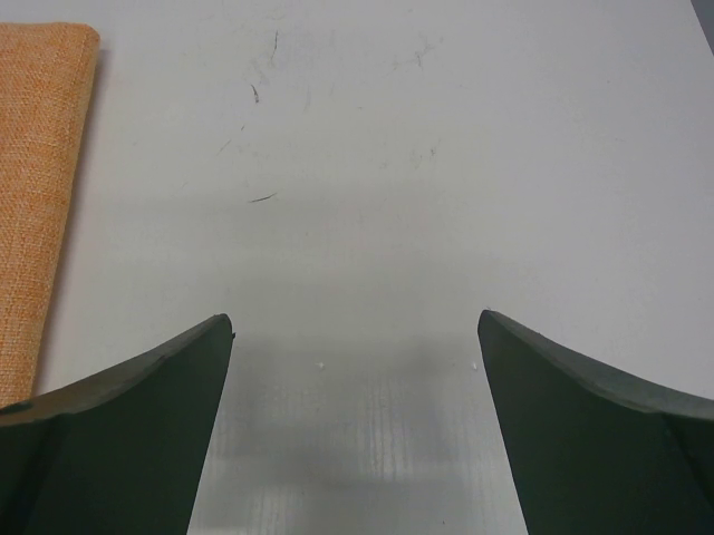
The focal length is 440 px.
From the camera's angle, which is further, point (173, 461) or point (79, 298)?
point (79, 298)

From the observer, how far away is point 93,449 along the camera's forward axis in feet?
0.238

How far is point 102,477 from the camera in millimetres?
75

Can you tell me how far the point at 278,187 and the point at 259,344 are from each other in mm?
82

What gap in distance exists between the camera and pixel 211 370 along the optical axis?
5.10 inches

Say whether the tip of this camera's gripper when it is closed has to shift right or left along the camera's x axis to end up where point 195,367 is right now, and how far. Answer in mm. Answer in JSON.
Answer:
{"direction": "left", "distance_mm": 43}

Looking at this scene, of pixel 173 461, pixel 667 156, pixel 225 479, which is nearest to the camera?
pixel 173 461

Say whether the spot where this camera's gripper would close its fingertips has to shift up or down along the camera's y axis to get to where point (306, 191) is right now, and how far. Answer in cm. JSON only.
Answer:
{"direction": "up", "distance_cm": 6.0}

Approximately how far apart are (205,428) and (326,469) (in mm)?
70

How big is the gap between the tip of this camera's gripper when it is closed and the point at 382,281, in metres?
0.063

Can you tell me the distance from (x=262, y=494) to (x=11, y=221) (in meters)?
0.162

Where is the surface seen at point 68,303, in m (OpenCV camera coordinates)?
(-0.131, 0.014, 0.195)

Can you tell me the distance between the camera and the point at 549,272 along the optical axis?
0.711ft

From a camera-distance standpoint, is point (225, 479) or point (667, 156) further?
point (667, 156)

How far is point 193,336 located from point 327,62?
20.2cm

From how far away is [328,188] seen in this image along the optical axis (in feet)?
0.745

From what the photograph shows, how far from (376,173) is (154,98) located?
0.132 metres

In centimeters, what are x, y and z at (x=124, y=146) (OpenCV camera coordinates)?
(-12.4, -6.7, 22.9)

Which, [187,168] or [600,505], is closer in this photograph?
[600,505]

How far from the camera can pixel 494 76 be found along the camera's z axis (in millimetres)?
264

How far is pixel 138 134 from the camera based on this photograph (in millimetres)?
232

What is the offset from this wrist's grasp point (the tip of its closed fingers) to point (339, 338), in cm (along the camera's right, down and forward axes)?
(-0.7, 1.2, 4.9)

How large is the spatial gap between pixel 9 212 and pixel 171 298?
8.0 centimetres

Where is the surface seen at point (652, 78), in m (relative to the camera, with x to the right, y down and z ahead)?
(0.186, -0.124, 0.273)

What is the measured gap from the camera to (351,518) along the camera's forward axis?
172 mm

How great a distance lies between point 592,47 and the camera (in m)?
0.280

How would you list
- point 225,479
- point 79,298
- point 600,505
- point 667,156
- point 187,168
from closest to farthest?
point 600,505, point 225,479, point 79,298, point 187,168, point 667,156
